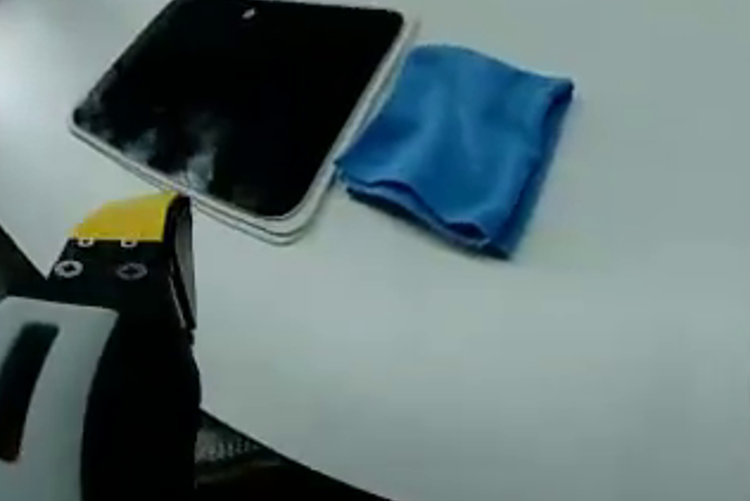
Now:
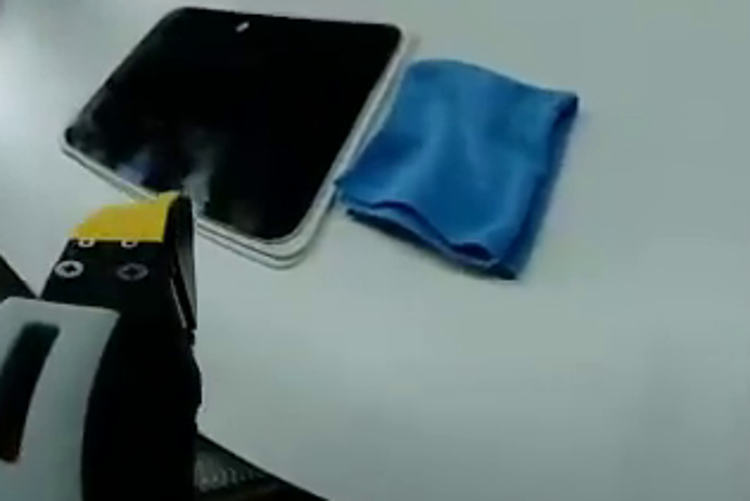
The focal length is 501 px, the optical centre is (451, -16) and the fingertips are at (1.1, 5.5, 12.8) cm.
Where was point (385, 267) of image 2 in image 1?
[383, 245]
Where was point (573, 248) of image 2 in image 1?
[570, 233]
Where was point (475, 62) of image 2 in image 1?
[474, 48]
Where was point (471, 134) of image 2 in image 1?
[468, 117]
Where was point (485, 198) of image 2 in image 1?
[479, 179]
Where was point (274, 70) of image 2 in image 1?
[279, 55]
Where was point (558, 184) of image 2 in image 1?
[552, 168]
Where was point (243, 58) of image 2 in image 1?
[248, 43]
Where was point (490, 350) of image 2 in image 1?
[482, 328]
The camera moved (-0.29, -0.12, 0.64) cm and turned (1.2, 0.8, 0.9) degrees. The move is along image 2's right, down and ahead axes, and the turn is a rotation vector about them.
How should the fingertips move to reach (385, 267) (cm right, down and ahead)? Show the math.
In image 1: (383, 245)
Lens distortion: too large to triangulate
Estimated depth ~ 18.6 cm
Right of the camera ~ -2.8 cm
Down from the camera ~ 12.0 cm
Offset = (right, down, depth) - fingertips = (-2.8, 12.0, 18.6) - (1.1, 5.5, 12.8) = (-3.9, 6.5, 5.8) cm
Is that point where the fingertips would close? no
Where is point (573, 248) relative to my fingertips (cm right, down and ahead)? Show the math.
In image 1: (570, 233)
Lens distortion: too large to triangulate
Estimated depth ~ 18.0 cm
Right of the camera ~ 5.0 cm
Down from the camera ~ 10.8 cm
Offset = (right, down, depth) - fingertips = (5.0, 10.8, 18.0) - (1.1, 5.5, 12.8) = (3.9, 5.3, 5.2) cm
Is that point where the fingertips would close? no
